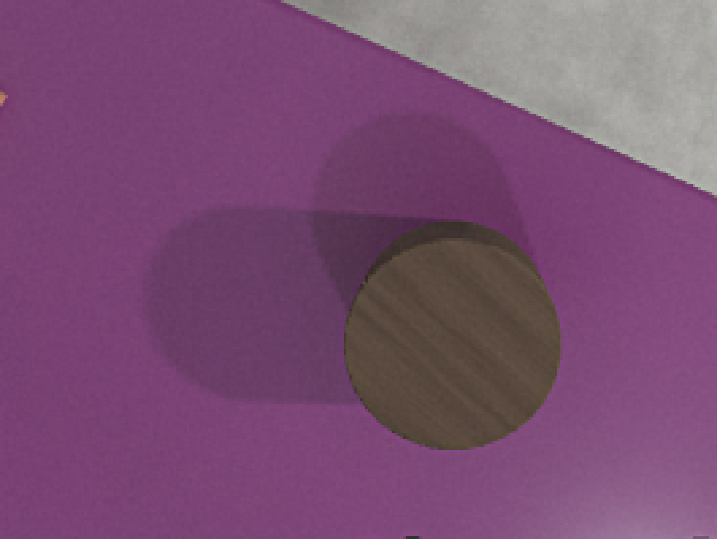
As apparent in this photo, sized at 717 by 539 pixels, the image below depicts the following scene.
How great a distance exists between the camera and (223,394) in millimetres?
235

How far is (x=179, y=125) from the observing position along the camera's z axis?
225mm

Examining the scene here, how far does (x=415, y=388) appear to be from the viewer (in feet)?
0.651

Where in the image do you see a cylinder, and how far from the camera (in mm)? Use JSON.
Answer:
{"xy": [453, 337], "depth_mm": 196}

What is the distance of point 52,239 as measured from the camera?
0.233 meters

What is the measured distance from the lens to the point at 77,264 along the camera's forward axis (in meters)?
0.233
